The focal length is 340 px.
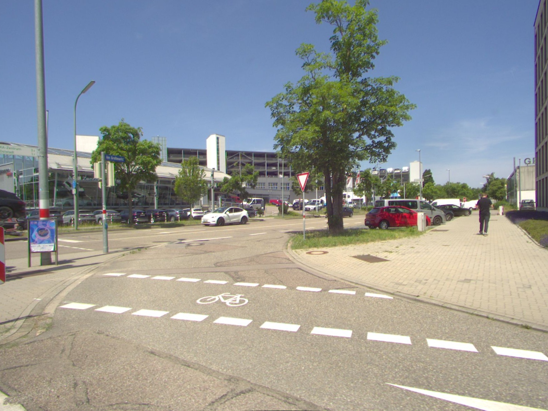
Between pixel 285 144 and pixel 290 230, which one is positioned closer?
pixel 285 144

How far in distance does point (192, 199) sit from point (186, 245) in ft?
75.9

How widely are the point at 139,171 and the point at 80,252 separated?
17.5 meters

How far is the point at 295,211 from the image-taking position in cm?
5877

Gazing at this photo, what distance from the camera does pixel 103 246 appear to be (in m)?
14.4

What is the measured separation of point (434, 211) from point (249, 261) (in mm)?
18155

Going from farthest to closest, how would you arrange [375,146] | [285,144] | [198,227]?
[198,227] → [285,144] → [375,146]

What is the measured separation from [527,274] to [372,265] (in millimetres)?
3353

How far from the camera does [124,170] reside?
25735 millimetres

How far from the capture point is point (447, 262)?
8.83 m

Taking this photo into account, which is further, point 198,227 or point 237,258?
point 198,227

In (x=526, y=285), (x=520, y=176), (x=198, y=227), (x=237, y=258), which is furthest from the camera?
(x=520, y=176)

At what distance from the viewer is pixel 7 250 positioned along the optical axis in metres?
4.70

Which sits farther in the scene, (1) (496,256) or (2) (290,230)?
(2) (290,230)

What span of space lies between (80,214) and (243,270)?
82.9 feet

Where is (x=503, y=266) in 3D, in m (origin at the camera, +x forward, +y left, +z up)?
(8.14, -5.66, -1.45)

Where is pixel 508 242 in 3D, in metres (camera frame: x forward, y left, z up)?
(12.02, -8.52, -1.30)

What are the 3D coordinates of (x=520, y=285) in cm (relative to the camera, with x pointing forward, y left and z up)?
(642, -479, -150)

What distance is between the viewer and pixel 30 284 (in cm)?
706

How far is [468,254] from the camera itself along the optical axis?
9906 millimetres

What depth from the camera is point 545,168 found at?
115 feet

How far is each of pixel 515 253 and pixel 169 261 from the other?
10.2 metres

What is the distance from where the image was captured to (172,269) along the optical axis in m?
8.83
